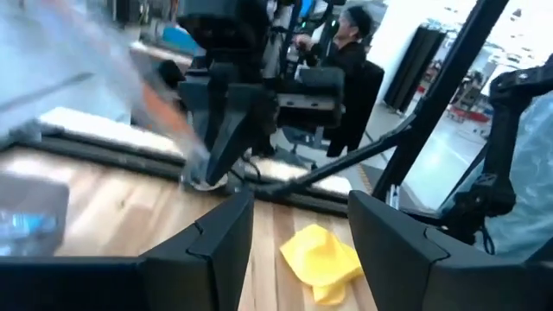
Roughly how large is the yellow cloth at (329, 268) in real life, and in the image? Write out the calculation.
Actual size ≈ 11.8 cm
Edge pixels: (302, 231), (345, 290)
Size in pixels = √((345 - 302)² + (290 - 231)²) = 73 px
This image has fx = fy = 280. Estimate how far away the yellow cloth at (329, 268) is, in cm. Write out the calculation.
Distance from the camera = focal length × actual size / size in pixels = 280 × 11.8 / 73 = 45.3 cm
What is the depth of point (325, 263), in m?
0.458
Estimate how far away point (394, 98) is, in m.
5.461
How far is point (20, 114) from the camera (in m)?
2.105
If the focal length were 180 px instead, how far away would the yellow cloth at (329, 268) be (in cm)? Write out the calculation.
Distance from the camera = focal length × actual size / size in pixels = 180 × 11.8 / 73 = 29.1 cm
